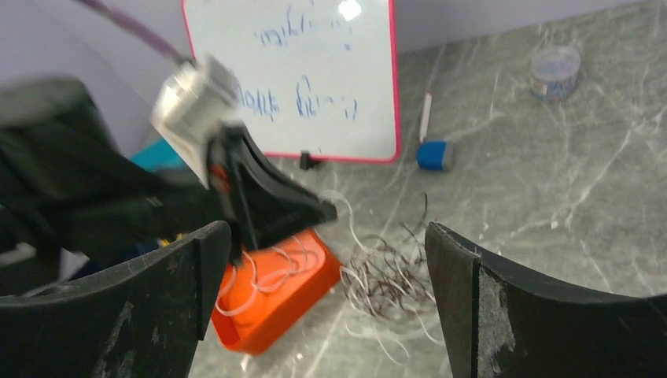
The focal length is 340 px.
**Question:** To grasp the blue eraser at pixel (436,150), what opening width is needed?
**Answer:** 5.3 cm.

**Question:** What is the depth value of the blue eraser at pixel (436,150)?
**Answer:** 51.2 cm.

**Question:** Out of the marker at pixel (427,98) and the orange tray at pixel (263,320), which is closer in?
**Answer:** The orange tray.

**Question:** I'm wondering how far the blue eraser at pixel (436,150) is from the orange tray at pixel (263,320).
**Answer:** 34.2 cm.

